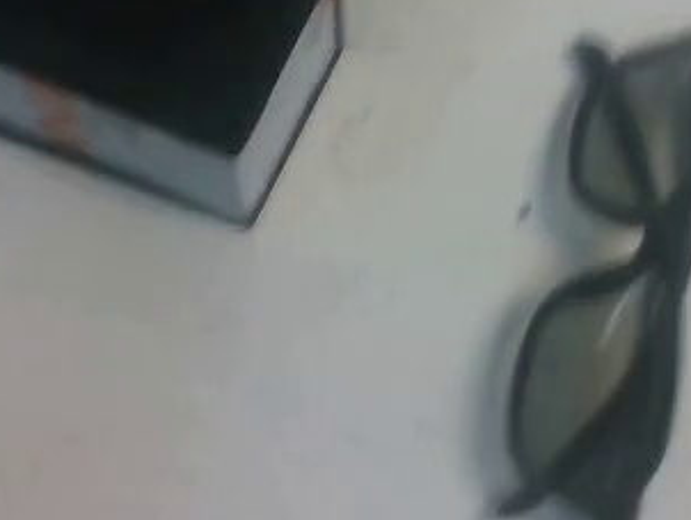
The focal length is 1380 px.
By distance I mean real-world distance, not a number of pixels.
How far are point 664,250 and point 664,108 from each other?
4.7 cm

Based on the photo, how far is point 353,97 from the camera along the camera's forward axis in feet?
1.426

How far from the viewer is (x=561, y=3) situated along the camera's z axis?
44.3cm

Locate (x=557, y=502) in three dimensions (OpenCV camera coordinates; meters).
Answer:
(0.058, 0.066, 0.377)

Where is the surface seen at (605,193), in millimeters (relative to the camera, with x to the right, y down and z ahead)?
(77, -20, 412)

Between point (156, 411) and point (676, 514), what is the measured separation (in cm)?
14.6

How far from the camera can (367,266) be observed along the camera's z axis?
410 millimetres

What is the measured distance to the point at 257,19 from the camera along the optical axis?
0.398 meters

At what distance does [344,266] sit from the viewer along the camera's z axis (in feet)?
1.347

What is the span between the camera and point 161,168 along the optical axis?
1.328ft

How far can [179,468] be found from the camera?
0.387 m

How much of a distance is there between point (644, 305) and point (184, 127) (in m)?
0.139

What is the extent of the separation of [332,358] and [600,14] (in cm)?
14.2

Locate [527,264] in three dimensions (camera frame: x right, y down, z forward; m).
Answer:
(0.054, 0.001, 0.407)

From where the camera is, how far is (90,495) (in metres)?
0.385

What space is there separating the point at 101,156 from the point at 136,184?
0.014m

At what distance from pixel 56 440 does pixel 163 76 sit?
0.351 ft

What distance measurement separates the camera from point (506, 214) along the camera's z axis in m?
0.414
